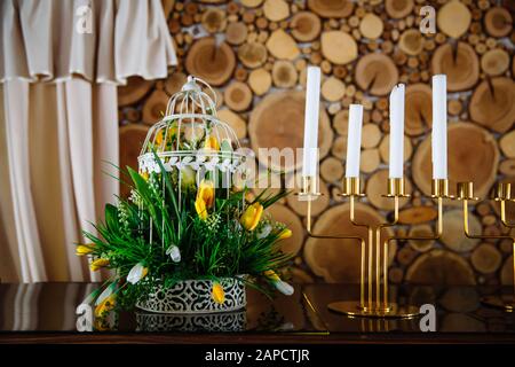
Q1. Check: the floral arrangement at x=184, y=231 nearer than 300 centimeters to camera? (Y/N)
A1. Y

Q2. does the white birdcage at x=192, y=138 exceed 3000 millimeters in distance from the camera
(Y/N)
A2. N

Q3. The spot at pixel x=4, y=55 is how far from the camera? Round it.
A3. 180 centimeters, roughly.

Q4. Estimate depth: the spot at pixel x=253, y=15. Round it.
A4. The spot at pixel x=253, y=15 sits about 192 centimeters away.

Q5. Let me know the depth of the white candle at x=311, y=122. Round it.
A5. I'd estimate 138 centimeters.

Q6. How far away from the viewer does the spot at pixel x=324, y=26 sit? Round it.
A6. I'd say 192 centimeters.

